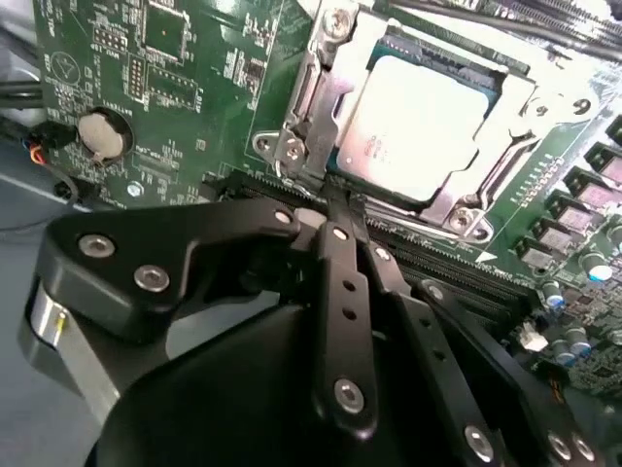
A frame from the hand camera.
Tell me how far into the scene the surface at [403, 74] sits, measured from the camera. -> 12.0 cm
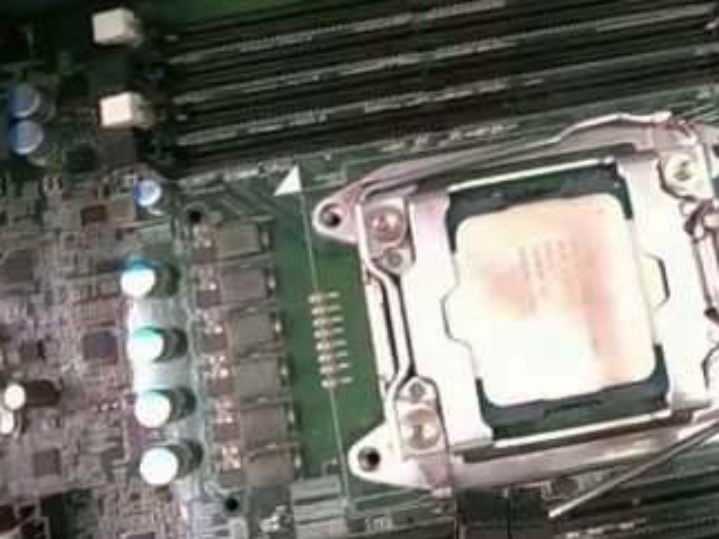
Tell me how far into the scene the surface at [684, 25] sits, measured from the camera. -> 20.0 cm
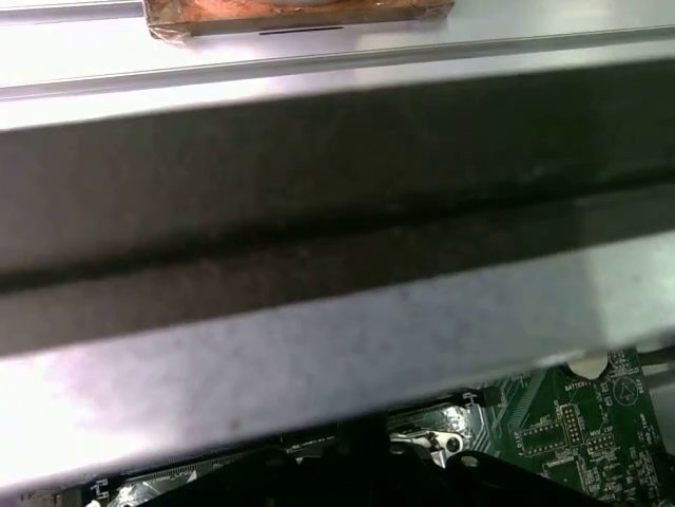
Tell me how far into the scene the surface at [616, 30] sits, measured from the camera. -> 24.1 cm
